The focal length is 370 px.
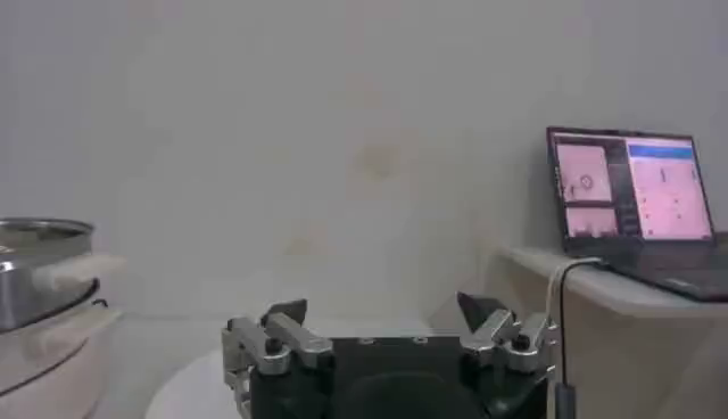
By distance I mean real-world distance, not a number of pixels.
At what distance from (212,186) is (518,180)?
2.028 ft

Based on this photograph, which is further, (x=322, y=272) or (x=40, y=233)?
(x=322, y=272)

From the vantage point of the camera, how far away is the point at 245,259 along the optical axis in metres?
0.73

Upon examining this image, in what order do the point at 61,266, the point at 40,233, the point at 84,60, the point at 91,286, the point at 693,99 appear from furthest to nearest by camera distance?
1. the point at 693,99
2. the point at 84,60
3. the point at 40,233
4. the point at 91,286
5. the point at 61,266

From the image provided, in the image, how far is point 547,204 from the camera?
0.80 meters

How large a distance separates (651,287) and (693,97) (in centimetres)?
58.2

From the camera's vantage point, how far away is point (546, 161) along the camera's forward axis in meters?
0.79

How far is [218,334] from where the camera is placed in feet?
2.16

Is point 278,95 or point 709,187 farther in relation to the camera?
point 709,187

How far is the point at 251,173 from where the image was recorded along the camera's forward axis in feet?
2.33

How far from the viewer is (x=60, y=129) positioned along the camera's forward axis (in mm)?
669

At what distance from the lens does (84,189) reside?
686 mm

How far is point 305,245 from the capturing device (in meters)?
0.74

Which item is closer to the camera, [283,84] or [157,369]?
[157,369]

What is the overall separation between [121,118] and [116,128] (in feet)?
0.06

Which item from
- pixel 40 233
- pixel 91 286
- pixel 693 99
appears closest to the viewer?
pixel 91 286

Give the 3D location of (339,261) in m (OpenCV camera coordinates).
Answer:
(-0.054, 0.093, 0.749)

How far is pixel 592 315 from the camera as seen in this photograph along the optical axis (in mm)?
825

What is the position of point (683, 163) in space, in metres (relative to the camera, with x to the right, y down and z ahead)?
(0.683, -0.111, 0.790)

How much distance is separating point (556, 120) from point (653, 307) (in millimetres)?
457

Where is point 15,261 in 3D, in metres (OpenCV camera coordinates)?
(-0.322, 0.042, 0.336)

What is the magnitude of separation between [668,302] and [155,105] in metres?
0.86

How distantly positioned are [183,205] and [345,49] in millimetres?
426
